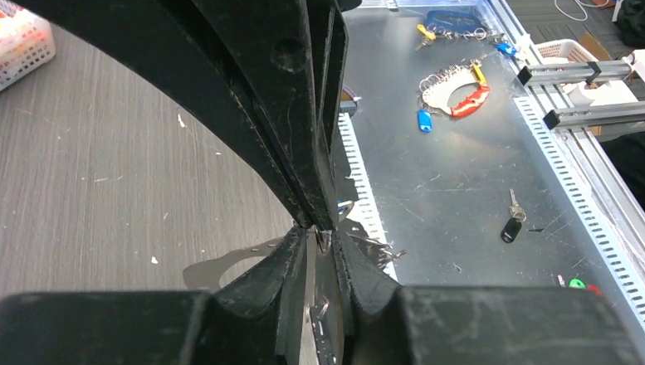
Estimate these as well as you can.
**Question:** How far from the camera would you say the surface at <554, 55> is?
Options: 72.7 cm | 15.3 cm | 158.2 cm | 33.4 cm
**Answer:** 158.2 cm

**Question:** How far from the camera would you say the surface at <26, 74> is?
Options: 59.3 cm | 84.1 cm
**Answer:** 59.3 cm

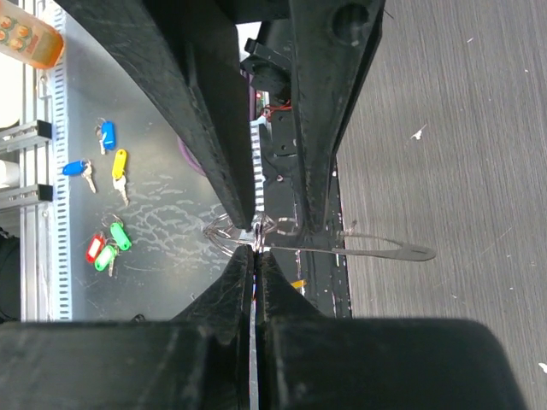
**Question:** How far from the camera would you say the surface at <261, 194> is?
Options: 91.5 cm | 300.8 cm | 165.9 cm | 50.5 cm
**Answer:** 50.5 cm

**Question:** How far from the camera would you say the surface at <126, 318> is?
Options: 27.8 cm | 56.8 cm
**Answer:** 56.8 cm

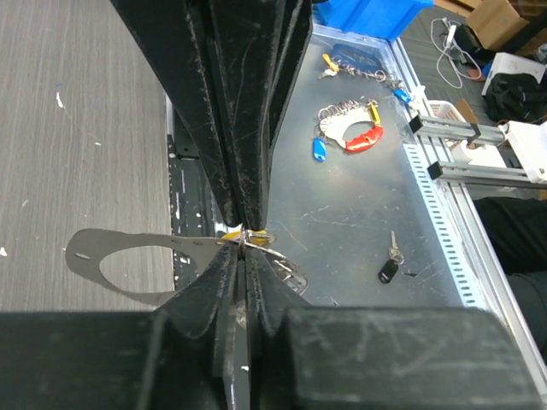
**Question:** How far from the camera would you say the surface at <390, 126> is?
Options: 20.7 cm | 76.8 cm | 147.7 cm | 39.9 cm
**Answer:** 76.8 cm

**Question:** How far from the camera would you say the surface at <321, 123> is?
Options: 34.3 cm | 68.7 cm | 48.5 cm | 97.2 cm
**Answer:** 68.7 cm

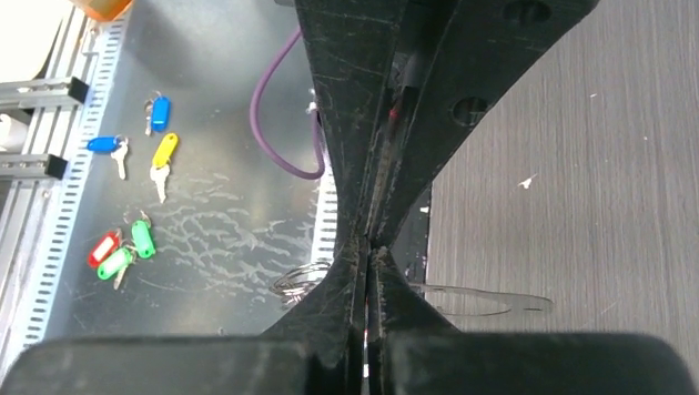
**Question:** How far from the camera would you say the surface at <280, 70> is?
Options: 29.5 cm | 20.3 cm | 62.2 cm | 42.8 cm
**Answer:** 62.2 cm

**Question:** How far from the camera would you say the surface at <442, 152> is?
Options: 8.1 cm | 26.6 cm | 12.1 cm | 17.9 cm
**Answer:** 12.1 cm

